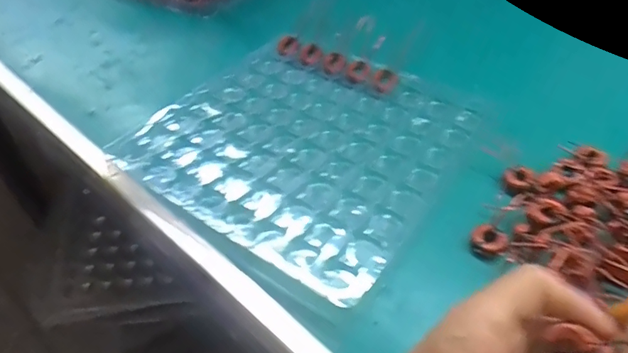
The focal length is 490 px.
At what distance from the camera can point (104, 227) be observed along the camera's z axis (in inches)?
34.45

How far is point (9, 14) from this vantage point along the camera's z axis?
70.8cm

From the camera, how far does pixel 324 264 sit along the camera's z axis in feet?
1.23

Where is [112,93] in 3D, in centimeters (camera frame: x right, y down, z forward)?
(-23.3, -9.6, 56.8)

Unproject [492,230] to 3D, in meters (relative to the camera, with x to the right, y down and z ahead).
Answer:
(0.144, 0.043, 0.396)

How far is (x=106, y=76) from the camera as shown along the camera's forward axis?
610mm

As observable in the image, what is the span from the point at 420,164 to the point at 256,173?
0.15 meters

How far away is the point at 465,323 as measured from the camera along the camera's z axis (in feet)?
0.76

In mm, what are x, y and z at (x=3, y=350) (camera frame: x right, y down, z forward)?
(-683, 383, 1079)

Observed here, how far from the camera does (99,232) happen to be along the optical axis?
869 millimetres

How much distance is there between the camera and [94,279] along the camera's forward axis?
2.686 feet

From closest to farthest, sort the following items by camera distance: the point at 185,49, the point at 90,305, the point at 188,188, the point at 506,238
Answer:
the point at 506,238 → the point at 188,188 → the point at 185,49 → the point at 90,305

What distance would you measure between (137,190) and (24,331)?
0.88m

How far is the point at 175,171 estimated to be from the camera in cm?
45.6

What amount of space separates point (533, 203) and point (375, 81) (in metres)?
0.23

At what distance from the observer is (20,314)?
1.12 meters

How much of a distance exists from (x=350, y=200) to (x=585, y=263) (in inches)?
7.45

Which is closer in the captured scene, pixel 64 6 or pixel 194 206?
pixel 194 206

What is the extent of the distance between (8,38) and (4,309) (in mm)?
720

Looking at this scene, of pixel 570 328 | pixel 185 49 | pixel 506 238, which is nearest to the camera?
pixel 570 328

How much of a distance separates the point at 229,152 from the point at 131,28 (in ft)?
1.16

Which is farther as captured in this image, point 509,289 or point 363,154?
point 363,154

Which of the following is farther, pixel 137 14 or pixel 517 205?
pixel 137 14
